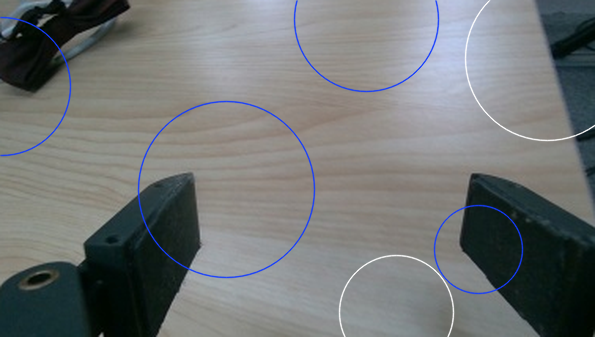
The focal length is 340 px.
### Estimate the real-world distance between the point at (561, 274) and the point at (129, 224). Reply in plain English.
Just about 8.6 cm.

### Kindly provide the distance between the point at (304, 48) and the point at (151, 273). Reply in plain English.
Just about 20.1 cm.

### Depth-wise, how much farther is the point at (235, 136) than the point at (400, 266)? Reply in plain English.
By about 6.4 cm.

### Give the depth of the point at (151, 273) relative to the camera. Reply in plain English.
Approximately 7.2 cm.

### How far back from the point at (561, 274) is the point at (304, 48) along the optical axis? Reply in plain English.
Depth difference is 17.5 cm.

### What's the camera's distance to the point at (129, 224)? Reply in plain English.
7.1 cm from the camera.

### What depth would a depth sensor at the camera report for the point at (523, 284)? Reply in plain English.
Maybe 7.4 cm.

